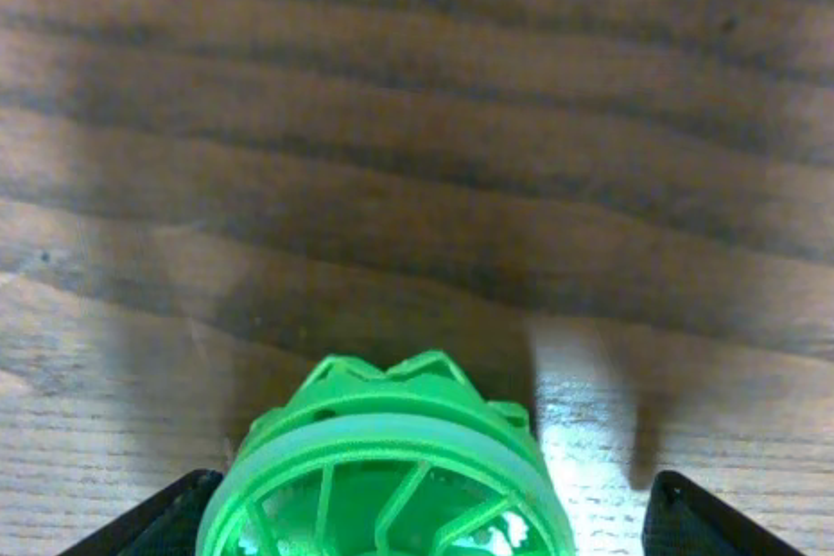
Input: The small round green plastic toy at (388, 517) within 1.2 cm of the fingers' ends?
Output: No
